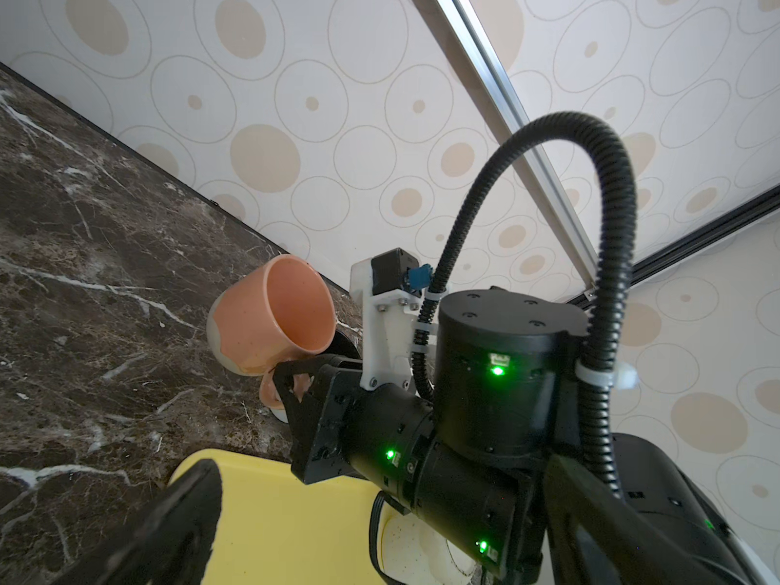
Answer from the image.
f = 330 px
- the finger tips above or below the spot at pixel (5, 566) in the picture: Above.
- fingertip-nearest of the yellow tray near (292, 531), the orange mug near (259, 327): The orange mug.
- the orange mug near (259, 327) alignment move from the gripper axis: 9.8 cm to the left, then 5.4 cm down.
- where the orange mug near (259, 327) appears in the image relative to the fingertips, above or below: Above.
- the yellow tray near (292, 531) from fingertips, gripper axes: 9.6 cm to the left, then 28.4 cm down, then 14.8 cm forward.
